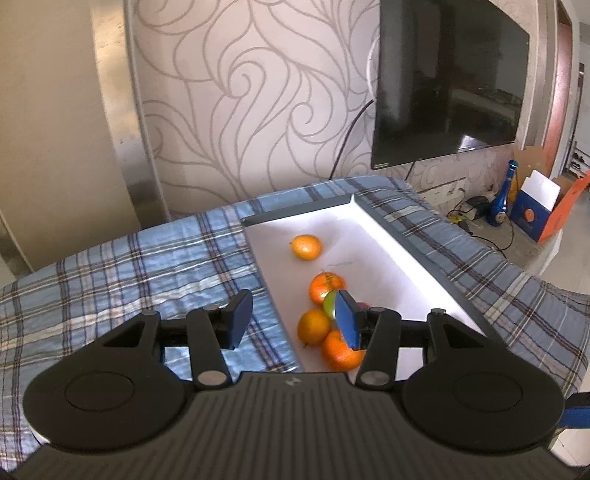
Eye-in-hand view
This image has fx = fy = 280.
(1) Depth estimate for pixel (273, 17), please.
Solution: That's 39.6 cm.
(2) Depth estimate for pixel (117, 209), please.
Solution: That's 41.5 cm.
(3) Depth estimate for pixel (149, 268), please.
Solution: That's 32.7 cm.
(4) Depth estimate for pixel (486, 211), please.
Solution: That's 104.0 cm.
(5) Depth estimate for pixel (314, 311), please.
Solution: That's 24.9 cm.
(6) Depth estimate for pixel (444, 45), please.
Solution: That's 48.2 cm.
(7) What's the straight distance from pixel (486, 211) over to pixel (273, 17)?
Solution: About 115.9 cm.
